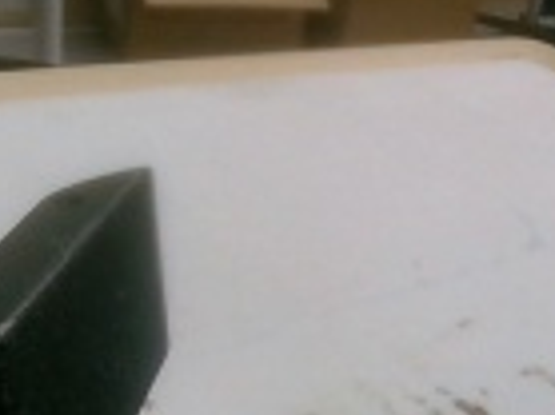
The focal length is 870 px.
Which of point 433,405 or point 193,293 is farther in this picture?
point 193,293

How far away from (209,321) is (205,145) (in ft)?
0.441

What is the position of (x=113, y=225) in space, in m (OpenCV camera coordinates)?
(-0.016, 0.002, 0.092)

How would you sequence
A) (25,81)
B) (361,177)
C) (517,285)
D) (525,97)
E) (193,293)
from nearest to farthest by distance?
(193,293), (517,285), (361,177), (25,81), (525,97)

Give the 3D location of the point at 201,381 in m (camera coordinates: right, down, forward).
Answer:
(-0.021, 0.049, 0.251)

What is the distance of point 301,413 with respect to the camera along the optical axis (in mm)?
242

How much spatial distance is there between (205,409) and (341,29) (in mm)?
2428

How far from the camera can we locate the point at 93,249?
0.283 ft

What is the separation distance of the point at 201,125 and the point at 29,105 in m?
0.077

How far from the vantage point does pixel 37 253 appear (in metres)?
0.083

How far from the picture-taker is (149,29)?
2289 mm

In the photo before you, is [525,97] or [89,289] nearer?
[89,289]

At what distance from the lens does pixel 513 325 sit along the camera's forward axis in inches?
11.56

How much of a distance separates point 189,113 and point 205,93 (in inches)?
1.10

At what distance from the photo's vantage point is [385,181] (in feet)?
1.261

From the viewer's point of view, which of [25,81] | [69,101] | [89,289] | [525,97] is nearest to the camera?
[89,289]

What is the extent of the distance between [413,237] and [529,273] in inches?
1.87

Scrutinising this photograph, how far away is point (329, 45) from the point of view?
8.625 ft

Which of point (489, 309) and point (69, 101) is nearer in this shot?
point (489, 309)

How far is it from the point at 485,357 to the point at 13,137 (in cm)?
22.0

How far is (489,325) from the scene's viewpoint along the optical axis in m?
0.292

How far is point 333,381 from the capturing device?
0.257m

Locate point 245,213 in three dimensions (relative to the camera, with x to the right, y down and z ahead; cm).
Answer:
(-1.1, 0.2, 34.4)
